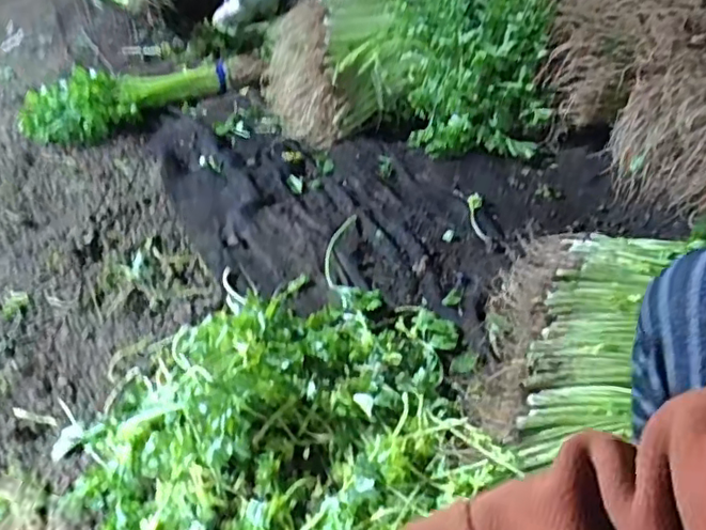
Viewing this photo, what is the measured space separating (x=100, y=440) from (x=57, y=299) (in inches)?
11.84

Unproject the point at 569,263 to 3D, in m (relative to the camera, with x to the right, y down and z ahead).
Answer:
(0.308, -0.002, 0.935)

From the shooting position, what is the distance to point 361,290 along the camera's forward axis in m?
0.999

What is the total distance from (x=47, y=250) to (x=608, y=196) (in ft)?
3.248

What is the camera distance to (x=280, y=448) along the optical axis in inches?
31.52

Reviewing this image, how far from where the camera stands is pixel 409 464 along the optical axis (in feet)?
2.502

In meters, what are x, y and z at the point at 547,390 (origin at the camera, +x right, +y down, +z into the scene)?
(0.230, 0.148, 0.781)

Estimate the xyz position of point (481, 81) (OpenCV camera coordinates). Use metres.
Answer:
(0.244, -0.349, 1.241)

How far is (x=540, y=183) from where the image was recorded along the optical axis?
1.200m

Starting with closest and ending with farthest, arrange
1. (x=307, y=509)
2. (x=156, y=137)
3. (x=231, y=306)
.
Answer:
(x=307, y=509), (x=231, y=306), (x=156, y=137)

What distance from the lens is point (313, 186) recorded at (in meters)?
1.213

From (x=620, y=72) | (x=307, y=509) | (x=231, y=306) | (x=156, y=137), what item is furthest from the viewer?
(x=156, y=137)

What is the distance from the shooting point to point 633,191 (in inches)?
44.79

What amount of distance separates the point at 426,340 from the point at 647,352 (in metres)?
0.478

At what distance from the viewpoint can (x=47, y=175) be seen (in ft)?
4.306

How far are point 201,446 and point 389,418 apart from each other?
236 millimetres

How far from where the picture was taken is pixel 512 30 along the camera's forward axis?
4.080 ft

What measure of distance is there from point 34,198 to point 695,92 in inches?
46.87

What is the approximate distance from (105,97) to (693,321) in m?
1.383

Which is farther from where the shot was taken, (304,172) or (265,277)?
(304,172)

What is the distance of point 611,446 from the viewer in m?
0.389

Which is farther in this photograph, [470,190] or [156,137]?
[156,137]

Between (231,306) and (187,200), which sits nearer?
(231,306)
